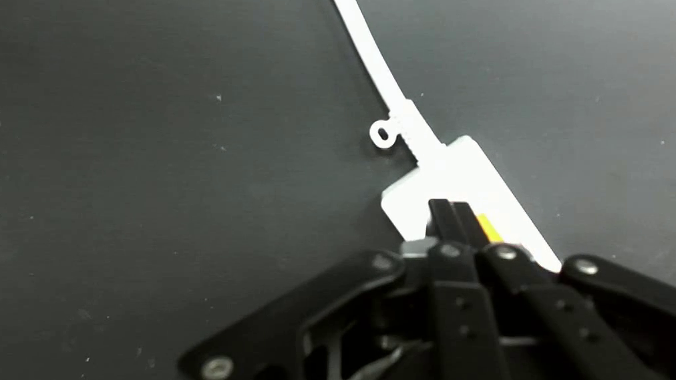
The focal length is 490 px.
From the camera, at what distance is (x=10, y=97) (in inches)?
10.75

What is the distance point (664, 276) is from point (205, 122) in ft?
0.81

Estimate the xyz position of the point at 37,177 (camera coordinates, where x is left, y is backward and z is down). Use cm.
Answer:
(16.5, -27.8, -0.7)

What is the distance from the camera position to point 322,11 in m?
0.24

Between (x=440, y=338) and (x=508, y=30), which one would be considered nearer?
(x=440, y=338)

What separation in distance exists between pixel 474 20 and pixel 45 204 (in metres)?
0.25

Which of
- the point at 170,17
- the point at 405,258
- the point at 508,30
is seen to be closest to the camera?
the point at 405,258

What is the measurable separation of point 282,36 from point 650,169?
0.19 metres

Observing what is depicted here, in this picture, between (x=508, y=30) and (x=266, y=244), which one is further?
(x=266, y=244)

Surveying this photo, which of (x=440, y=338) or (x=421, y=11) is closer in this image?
(x=440, y=338)

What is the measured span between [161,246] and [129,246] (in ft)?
0.06

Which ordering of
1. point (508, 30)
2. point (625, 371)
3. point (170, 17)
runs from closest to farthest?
point (625, 371)
point (508, 30)
point (170, 17)

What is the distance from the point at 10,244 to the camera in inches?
11.31

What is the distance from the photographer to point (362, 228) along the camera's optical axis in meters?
0.26

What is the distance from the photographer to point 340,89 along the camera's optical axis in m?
0.25

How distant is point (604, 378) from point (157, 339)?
259 mm

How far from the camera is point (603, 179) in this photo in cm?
23.4

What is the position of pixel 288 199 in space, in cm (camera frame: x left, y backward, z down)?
(2.6, -26.0, 0.5)

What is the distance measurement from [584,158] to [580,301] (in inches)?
6.22

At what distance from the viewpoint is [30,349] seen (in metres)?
0.30

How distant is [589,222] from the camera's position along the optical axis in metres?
0.24

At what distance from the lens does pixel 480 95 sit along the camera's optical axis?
237 millimetres

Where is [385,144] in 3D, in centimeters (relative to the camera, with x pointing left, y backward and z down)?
(-2.4, -24.6, -2.3)
